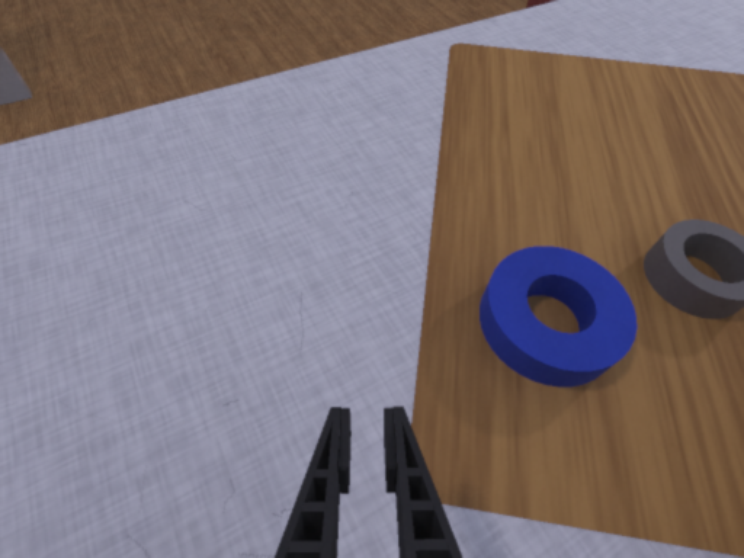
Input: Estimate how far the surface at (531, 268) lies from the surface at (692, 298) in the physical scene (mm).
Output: 83
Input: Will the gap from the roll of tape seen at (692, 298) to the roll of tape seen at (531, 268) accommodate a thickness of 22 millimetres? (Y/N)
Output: Y
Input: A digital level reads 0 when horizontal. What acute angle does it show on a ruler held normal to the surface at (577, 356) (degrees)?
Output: 90
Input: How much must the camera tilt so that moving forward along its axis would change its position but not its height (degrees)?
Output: 56
